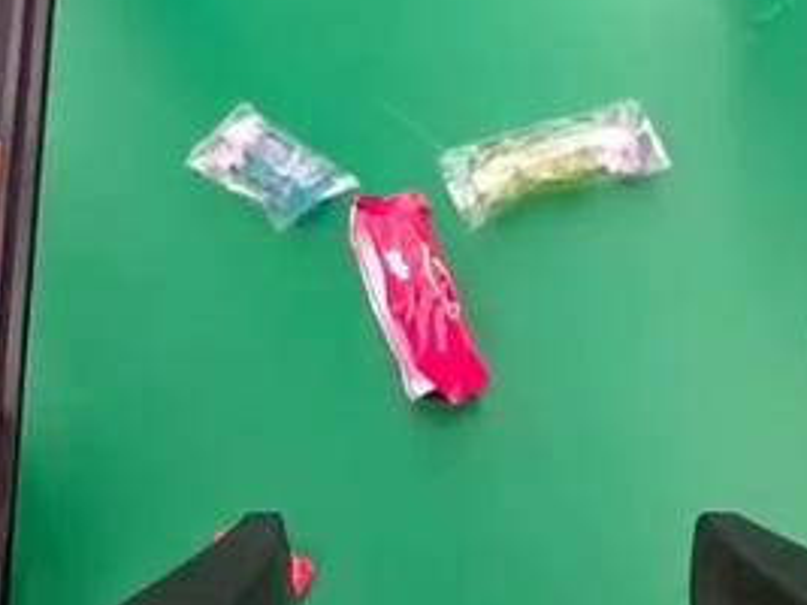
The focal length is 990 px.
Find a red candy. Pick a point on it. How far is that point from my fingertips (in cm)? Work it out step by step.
Where the fingertips would meet: at (499, 566), depth: about 10.9 cm
Red candy: at (391, 228), depth: about 36.1 cm
Ahead = object depth - fingertip depth = 36.1 - 10.9 = 25.2 cm
Right of the fingertips: about -1.5 cm
Down from the fingertips: about -8.1 cm
Straight-line distance = sqrt(ahead^2 + right^2 + down^2) = sqrt(25.2^2 + (-1.5)^2 + (-8.1)^2) = 26.5 cm
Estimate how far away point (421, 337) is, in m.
0.34
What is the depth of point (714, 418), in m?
0.33
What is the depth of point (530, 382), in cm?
34.5
